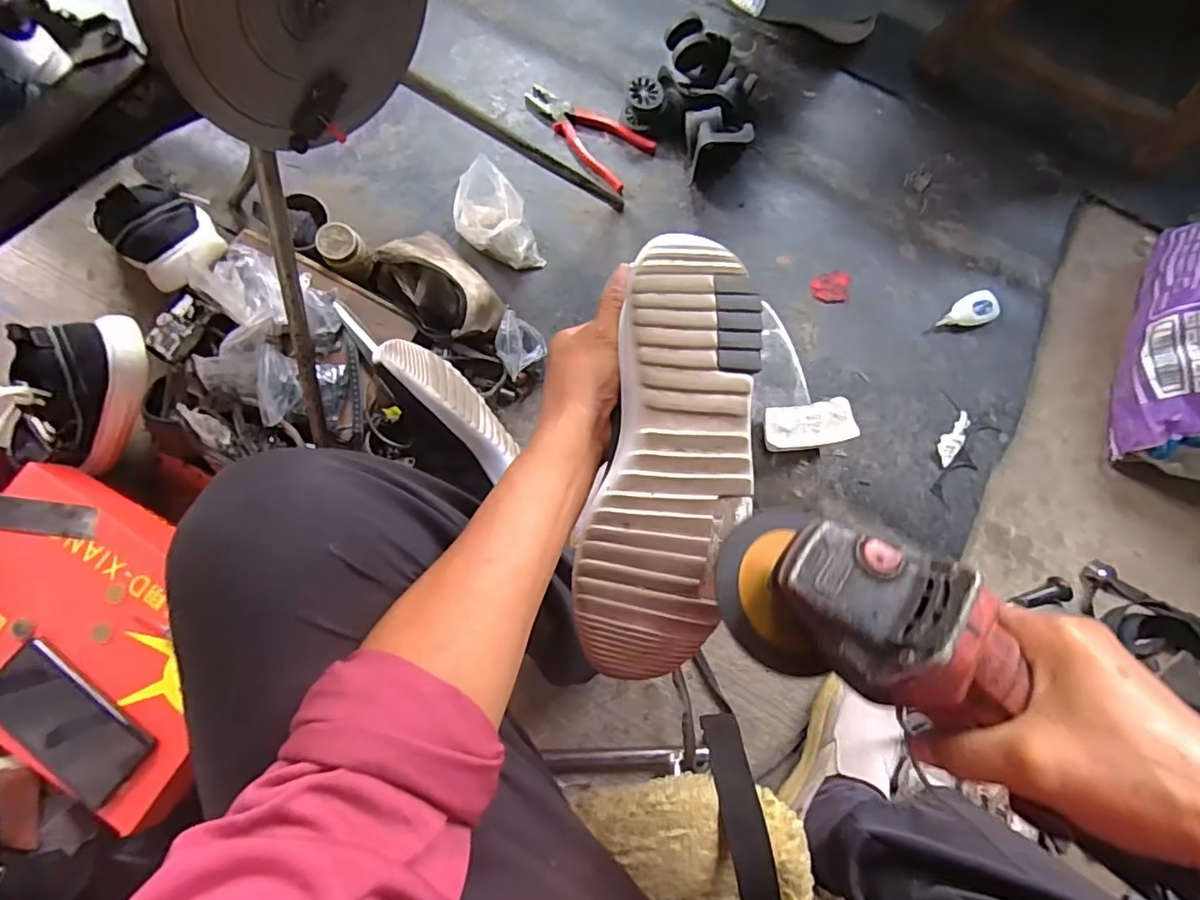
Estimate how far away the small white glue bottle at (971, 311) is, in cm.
77.0
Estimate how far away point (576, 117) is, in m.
0.76
